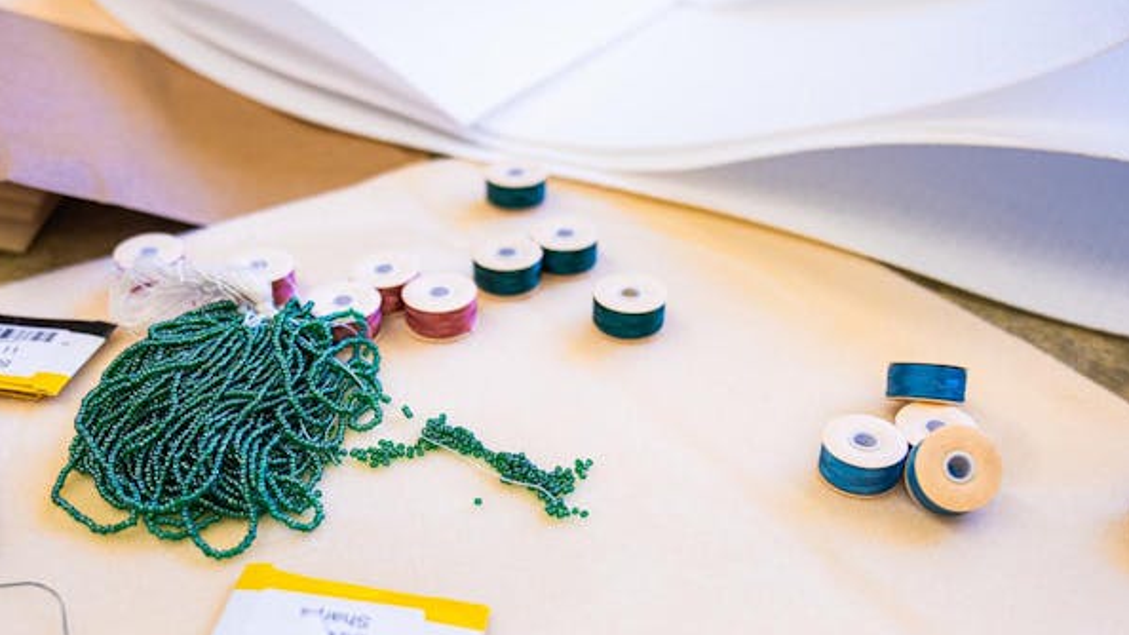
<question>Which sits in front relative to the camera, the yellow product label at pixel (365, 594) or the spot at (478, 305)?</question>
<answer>the yellow product label at pixel (365, 594)</answer>
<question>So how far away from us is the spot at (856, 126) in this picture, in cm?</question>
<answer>33.9cm</answer>
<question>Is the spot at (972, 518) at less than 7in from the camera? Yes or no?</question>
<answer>no</answer>
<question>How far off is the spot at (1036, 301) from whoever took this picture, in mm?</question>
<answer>337mm</answer>
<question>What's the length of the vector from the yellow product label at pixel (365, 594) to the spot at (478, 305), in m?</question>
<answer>0.105m</answer>
